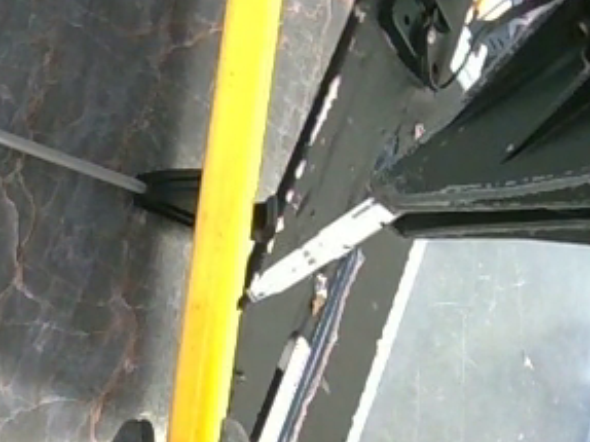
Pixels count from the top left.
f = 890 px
Which is the far one, the point at (x=17, y=342) or the point at (x=173, y=288)?
Answer: point at (x=173, y=288)
Estimate the camera's range to the point at (x=428, y=44). Answer in inches. Digits only.
Answer: 21.8
Work out how much farther the point at (x=529, y=416) lies from the camera than the point at (x=348, y=128) does. Answer in inches. Digits only.
Answer: 7.5
What depth does the camera see the point at (x=105, y=70) at in inches? Digits only.
Answer: 14.1
How far from the camera would you say the point at (x=116, y=42) is in inches? Digits only.
Answer: 14.3
how far between the point at (x=348, y=128) and the point at (x=17, y=342)
Answer in inches. Digits only.
Answer: 9.5
Estimate the true distance between the point at (x=529, y=416) and the point at (x=173, y=288). Answer in inches. Digits only.
Answer: 15.8
